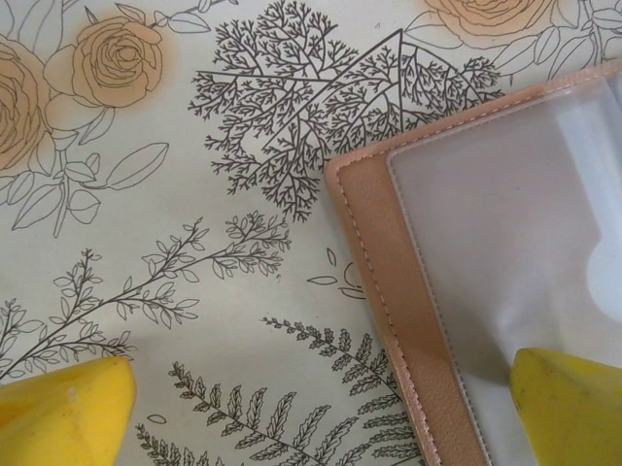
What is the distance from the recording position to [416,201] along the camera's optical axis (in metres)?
0.10

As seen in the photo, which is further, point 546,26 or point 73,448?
point 546,26

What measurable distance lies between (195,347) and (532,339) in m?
0.09

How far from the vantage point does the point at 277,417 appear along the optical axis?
0.335 feet

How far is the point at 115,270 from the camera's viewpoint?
10.5 cm

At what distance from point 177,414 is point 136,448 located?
15 millimetres

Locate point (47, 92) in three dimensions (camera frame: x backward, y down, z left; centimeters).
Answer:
(-10.7, -4.0, 7.6)

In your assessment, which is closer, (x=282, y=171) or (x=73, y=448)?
(x=73, y=448)

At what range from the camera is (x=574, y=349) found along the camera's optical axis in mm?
97

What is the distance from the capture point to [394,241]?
0.330 ft

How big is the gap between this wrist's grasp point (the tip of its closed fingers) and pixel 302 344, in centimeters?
1.1

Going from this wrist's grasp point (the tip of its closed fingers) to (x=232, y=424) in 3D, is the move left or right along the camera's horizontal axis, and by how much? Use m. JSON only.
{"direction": "left", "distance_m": 0.024}

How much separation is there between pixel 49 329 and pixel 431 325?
10.5cm

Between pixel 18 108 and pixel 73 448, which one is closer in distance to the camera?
pixel 73 448

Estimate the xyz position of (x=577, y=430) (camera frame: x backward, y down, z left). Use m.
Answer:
(-0.071, 0.037, -0.050)

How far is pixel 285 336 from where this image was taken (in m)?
0.10

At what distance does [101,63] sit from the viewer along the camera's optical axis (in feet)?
0.35

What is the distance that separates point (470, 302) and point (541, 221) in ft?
0.09

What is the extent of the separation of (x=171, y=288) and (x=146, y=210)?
23 millimetres

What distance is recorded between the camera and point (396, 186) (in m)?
0.10

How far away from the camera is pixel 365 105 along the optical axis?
0.338ft

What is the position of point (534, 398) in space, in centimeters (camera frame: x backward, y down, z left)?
(-8.5, 3.7, -5.0)

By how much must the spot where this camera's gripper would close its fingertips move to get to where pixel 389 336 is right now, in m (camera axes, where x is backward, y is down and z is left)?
(-0.007, -0.007, -0.018)

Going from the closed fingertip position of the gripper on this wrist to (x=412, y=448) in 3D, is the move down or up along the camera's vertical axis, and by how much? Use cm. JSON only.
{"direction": "down", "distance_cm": 2.3}

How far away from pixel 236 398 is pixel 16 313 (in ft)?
0.22
